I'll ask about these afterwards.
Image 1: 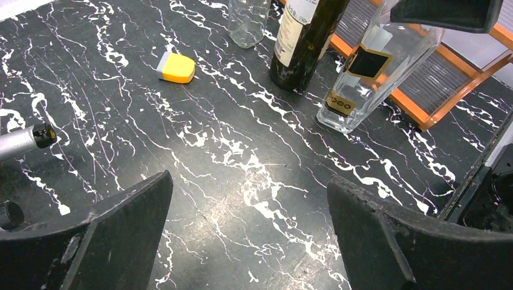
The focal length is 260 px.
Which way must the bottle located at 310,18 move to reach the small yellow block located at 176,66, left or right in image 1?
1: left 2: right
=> 1
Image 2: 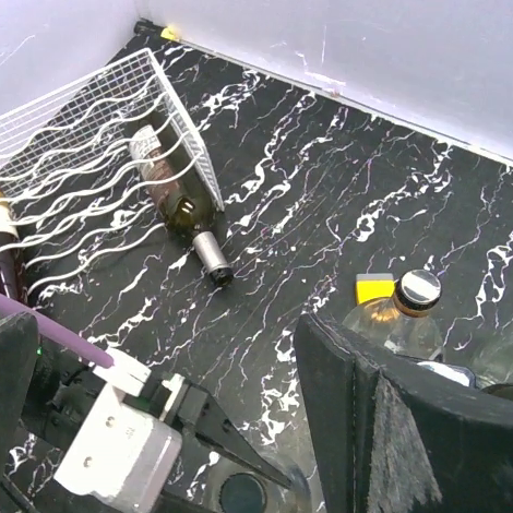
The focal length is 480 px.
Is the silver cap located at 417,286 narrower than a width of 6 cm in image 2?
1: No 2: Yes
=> 2
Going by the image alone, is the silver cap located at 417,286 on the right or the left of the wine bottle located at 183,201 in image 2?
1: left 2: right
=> 2
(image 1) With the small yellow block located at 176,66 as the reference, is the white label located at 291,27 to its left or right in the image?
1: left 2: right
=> 2
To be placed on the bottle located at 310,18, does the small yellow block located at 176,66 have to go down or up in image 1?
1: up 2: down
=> 1
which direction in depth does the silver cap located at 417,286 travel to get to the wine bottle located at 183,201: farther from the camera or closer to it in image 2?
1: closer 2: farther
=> 2
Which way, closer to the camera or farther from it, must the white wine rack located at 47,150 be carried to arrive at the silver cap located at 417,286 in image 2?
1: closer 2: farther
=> 1
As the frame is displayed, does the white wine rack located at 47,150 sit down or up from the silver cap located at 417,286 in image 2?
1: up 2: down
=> 1
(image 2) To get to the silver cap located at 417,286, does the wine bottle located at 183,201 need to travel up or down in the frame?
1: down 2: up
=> 1
